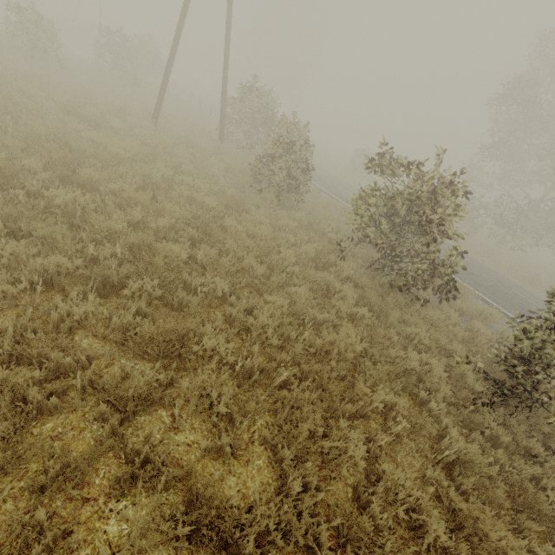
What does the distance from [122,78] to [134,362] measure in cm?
2343

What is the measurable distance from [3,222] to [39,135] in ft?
12.3

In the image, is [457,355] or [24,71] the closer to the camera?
[457,355]

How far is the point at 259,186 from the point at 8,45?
15182mm

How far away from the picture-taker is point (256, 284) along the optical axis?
5980 mm

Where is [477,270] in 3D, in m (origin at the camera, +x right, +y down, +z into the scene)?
(9.47, -0.31, 13.15)

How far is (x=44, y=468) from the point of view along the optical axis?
2.30 meters

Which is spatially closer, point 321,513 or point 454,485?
point 321,513

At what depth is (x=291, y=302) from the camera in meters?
5.38

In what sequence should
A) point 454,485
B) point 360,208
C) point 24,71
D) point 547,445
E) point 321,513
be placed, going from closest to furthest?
1. point 321,513
2. point 454,485
3. point 547,445
4. point 360,208
5. point 24,71

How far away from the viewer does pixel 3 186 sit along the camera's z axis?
5.00 m

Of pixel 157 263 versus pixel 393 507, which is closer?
pixel 393 507

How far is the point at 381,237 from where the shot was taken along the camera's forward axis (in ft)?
21.6

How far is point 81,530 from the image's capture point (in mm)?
2193

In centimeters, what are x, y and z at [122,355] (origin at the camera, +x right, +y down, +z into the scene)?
(-196, 99, 351)

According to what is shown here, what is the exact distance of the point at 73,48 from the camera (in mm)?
31953

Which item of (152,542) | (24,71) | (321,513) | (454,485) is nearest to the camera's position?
(152,542)

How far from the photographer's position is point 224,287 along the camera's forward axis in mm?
4770

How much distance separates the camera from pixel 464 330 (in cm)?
773

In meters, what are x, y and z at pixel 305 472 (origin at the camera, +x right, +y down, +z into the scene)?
(0.30, 2.06, 2.94)

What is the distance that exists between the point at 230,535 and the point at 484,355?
6.68 metres
